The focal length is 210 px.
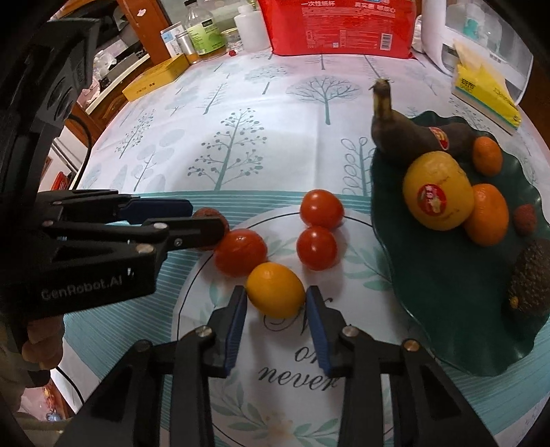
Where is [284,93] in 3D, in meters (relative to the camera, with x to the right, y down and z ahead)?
(0.011, -0.187, 0.227)

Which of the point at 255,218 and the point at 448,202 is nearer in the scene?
the point at 448,202

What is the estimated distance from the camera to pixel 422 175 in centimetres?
10.0

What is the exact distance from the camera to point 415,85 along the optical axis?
0.202 metres

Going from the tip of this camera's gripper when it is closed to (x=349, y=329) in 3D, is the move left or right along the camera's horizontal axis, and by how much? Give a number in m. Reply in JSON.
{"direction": "right", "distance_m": 0.028}

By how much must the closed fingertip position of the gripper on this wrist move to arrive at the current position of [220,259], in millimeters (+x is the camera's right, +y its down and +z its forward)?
(-36, -22, 1)

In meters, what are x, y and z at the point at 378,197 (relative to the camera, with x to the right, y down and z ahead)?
(0.066, -0.025, 0.121)

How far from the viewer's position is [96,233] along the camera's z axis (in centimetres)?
6.5

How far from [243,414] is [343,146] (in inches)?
9.26

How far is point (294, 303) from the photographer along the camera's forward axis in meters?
0.106

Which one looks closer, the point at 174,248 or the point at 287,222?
the point at 174,248

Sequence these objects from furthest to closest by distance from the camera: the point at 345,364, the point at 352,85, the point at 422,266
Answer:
the point at 352,85 → the point at 422,266 → the point at 345,364

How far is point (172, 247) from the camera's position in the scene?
0.099 m

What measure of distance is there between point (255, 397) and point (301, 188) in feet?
0.528

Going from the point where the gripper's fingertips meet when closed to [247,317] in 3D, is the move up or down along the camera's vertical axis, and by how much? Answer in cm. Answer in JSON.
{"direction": "down", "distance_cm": 1.9}

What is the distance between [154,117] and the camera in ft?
0.941

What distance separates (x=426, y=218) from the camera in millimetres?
107

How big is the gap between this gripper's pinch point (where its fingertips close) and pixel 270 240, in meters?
0.042

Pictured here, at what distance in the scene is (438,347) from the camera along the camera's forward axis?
8.0cm

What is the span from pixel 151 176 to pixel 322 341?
24.8cm

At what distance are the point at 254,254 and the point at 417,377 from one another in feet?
0.354

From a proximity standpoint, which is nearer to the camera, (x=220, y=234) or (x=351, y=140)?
(x=220, y=234)

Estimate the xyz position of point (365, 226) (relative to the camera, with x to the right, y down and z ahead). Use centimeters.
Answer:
(6.5, -0.7, 14.3)

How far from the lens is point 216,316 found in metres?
0.088

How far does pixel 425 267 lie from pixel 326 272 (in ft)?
0.228

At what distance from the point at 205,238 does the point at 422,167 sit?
0.142m

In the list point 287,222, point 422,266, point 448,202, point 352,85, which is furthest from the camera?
point 352,85
